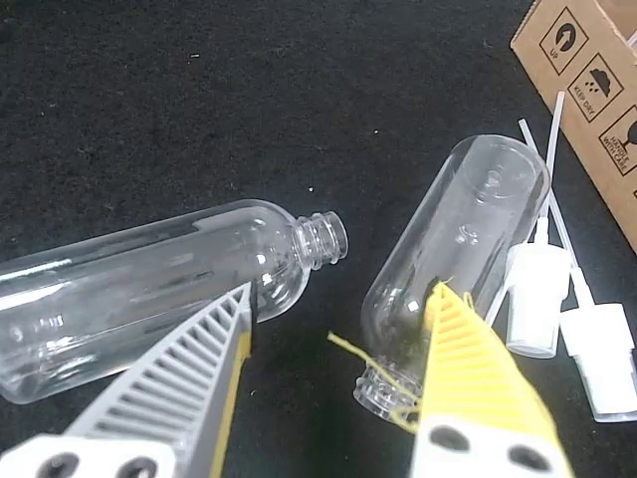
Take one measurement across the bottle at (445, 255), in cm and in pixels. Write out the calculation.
Physical size ≈ 3.8 cm
Opposite edges: (405, 231), (499, 287)
Size in pixels = √((499 - 405)² + (287 - 231)²) = 109 px
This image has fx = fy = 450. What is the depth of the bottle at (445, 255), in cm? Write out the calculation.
Depth = focal length × physical size / size in pixels = 450 × 3.8 / 109 = 15.7 cm
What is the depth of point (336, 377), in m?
0.166
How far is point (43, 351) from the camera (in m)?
0.130
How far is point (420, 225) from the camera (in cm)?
16.9
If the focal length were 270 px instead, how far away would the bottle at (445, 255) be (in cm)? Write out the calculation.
Depth = focal length × physical size / size in pixels = 270 × 3.8 / 109 = 9.4 cm
